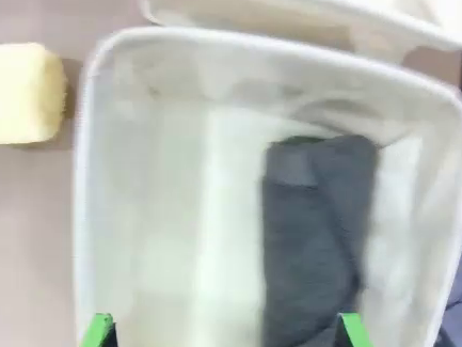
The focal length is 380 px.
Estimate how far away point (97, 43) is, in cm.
26.3
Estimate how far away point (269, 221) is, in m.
0.27
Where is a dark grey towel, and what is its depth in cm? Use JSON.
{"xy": [313, 242], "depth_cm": 24.6}
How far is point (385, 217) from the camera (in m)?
0.29
